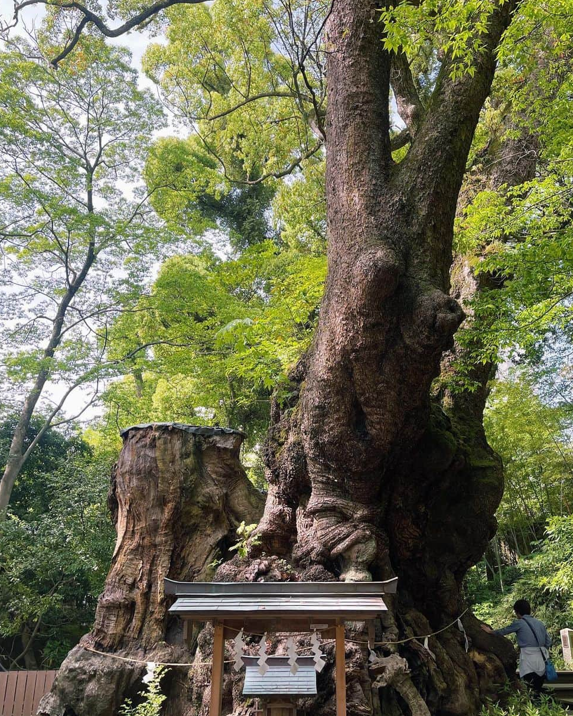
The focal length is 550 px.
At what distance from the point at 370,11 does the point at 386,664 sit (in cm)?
630

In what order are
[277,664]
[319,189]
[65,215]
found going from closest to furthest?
[277,664] → [319,189] → [65,215]

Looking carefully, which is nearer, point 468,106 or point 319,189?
point 468,106

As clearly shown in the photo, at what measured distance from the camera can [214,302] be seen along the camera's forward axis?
1242 cm

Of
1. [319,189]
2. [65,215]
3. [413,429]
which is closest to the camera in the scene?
[413,429]

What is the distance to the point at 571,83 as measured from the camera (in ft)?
20.9

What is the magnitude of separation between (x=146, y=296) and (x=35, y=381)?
11.3ft

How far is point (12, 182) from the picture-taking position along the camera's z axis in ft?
44.0

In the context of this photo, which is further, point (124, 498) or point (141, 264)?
point (141, 264)

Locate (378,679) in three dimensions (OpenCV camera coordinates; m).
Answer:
(0.78, 2.72, 4.66)

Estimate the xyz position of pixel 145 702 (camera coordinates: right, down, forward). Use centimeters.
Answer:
(-147, 359, 581)

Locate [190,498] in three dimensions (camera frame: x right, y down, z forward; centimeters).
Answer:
(-126, 184, 724)

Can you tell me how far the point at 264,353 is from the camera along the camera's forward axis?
7551 millimetres

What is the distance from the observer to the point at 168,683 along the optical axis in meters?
6.40

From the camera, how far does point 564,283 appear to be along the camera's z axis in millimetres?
5647

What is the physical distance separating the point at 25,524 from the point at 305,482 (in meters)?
8.16

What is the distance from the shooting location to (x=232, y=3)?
9828 mm

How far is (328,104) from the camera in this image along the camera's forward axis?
5.86 metres

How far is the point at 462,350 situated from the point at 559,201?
209 cm

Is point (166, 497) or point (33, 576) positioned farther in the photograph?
point (33, 576)

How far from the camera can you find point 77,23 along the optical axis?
9.84 metres

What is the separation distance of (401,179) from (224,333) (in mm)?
3162

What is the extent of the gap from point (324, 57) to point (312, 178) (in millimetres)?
3419
